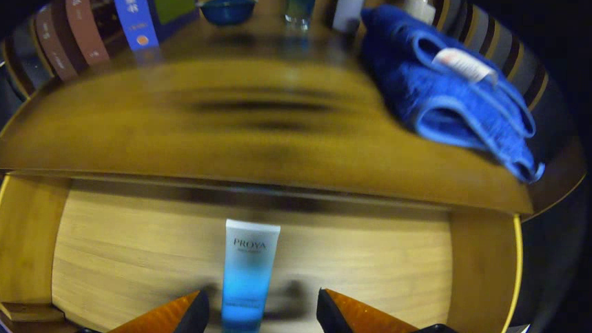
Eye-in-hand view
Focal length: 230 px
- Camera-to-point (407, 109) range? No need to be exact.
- About 0.14 meters.
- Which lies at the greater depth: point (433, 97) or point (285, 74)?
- Point (285, 74) is further.
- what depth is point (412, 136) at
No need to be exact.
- Close to 0.14 meters.
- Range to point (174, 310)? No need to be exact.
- About 0.08 meters.
